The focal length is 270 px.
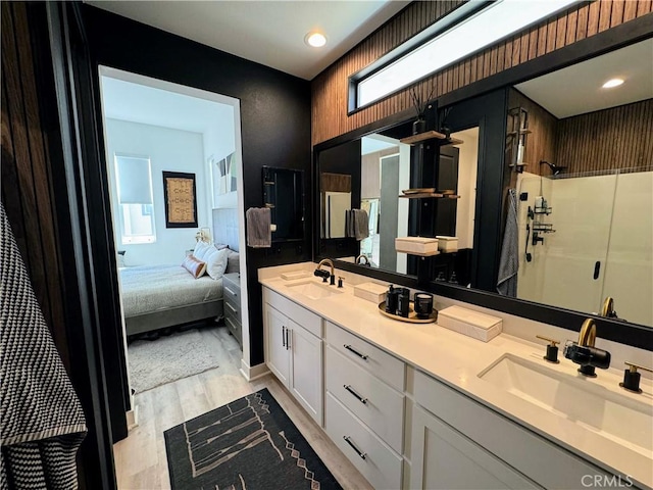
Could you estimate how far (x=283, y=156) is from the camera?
2.37 metres

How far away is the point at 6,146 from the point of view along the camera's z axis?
629mm

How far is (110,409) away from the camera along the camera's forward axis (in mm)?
1717

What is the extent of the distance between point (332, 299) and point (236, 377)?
1.31 m

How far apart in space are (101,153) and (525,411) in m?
2.46

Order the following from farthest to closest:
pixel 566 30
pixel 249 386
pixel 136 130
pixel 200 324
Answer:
pixel 136 130
pixel 200 324
pixel 249 386
pixel 566 30

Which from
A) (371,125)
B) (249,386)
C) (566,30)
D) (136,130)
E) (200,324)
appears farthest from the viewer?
(136,130)

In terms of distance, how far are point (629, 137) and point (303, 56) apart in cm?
200

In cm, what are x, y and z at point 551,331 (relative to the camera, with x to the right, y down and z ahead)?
(97, 37, 115)

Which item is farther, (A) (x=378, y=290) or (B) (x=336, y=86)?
(B) (x=336, y=86)

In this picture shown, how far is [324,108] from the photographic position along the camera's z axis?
2.35 m

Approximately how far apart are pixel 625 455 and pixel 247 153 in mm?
2423

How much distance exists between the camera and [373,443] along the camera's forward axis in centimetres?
129

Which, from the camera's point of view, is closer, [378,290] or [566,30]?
[566,30]

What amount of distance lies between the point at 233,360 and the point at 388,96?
107 inches

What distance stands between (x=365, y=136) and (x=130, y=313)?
9.90 ft

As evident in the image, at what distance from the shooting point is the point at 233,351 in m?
2.88

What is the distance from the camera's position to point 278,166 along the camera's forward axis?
2.34 m

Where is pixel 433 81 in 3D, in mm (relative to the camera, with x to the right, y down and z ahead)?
(615, -945, 1537)

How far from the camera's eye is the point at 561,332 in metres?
1.12

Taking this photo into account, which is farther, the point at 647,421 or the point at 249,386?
the point at 249,386

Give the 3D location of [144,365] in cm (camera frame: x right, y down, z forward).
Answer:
(-177, 118, 259)

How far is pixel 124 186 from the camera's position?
4.60m
